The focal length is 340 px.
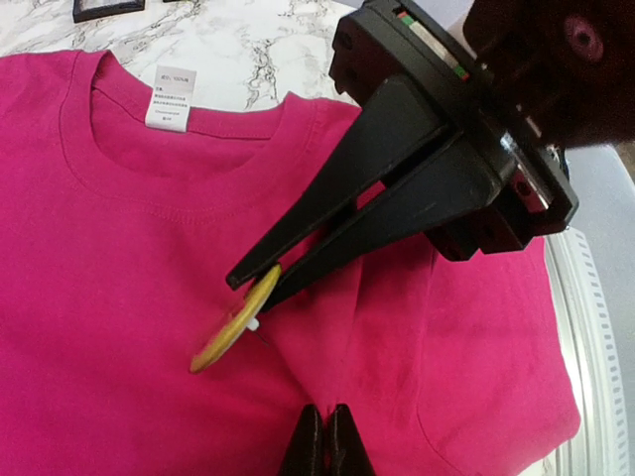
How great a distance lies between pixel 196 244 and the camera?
0.144 m

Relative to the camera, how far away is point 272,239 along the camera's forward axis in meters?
0.095

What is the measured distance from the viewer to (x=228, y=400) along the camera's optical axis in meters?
0.118

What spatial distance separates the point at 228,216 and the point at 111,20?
242mm

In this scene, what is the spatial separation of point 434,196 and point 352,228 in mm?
25

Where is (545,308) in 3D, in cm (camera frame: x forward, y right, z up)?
(20.5, 16.2, -4.7)

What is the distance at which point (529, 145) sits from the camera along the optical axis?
0.090 m

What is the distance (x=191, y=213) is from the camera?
15.0 cm

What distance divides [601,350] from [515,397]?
0.478 feet

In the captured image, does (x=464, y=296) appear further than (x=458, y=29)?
Yes

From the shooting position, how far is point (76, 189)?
13.5cm

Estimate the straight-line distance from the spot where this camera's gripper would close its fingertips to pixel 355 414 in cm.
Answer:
4.2

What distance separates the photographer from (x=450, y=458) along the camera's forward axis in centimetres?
13.3

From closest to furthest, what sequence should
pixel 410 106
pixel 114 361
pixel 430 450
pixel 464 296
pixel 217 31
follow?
pixel 410 106
pixel 114 361
pixel 430 450
pixel 464 296
pixel 217 31

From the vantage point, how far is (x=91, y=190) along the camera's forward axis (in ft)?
0.452

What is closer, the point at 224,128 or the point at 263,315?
the point at 263,315

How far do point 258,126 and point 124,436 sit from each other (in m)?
0.175

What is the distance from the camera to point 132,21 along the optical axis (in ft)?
0.708

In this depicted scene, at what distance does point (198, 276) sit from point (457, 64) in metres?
0.129

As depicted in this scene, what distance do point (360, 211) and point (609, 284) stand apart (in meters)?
0.353

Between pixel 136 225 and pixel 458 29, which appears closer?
pixel 458 29

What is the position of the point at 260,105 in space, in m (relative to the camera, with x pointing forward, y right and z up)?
(0.207, -0.042, 0.093)

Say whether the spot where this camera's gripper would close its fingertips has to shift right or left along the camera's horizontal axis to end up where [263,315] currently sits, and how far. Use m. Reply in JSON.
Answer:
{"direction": "left", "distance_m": 0.024}

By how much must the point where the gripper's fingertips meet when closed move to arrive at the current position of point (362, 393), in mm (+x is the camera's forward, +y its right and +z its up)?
(41, 16, -11)

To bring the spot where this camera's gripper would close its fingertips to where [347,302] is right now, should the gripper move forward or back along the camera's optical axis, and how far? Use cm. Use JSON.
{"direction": "forward", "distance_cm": 3.9}

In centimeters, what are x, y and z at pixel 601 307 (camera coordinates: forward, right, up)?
(24.5, 27.1, -6.2)

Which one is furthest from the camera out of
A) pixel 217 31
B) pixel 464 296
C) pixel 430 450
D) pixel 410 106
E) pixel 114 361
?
pixel 217 31
